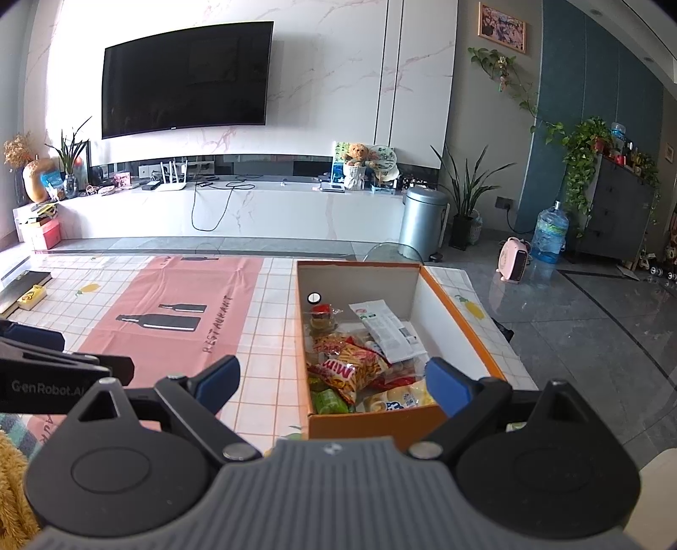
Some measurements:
pixel 586,294 z-depth: 1.69 meters.
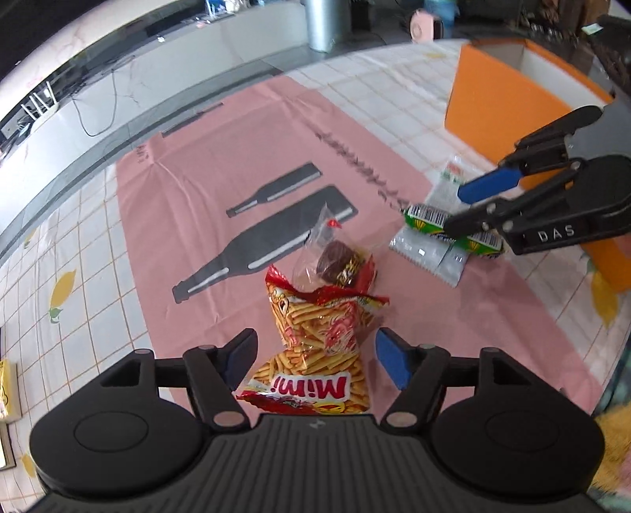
the pink cloth at pixel 221,166 z-depth: 0.30 meters.
